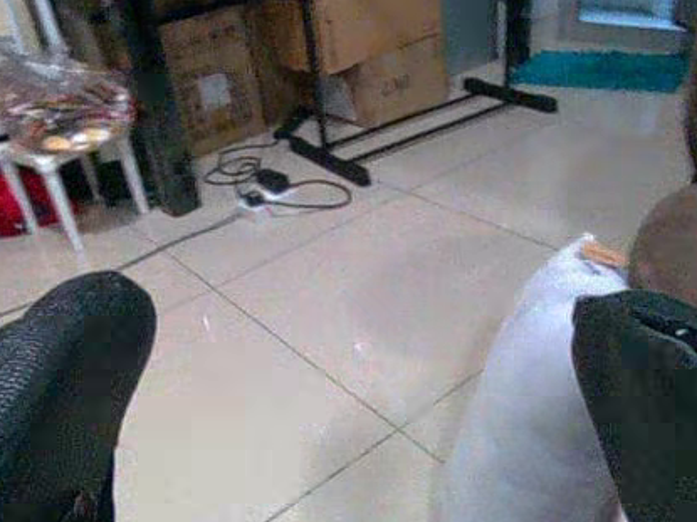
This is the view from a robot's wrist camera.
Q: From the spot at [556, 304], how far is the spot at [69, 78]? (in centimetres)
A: 121.9 cm
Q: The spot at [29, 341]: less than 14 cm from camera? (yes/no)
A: yes
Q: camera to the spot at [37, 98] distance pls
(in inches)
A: 57.0 in
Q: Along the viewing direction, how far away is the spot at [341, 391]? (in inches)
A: 43.4 in
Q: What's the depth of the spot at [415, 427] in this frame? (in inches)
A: 40.2 in
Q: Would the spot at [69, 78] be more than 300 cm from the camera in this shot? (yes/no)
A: no
